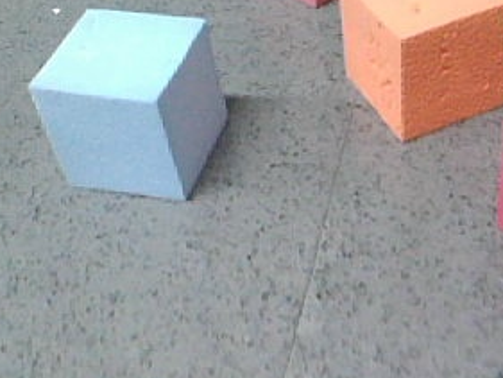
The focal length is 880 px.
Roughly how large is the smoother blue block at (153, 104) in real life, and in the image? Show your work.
Real span ≈ 9.2 cm
Edge pixels: (33, 93), (226, 112)
Span in the image = √((226 - 33)² + (112 - 93)²) = 194 px
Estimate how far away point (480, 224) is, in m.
0.387
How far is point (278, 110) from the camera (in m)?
0.450
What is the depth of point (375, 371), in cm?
33.8
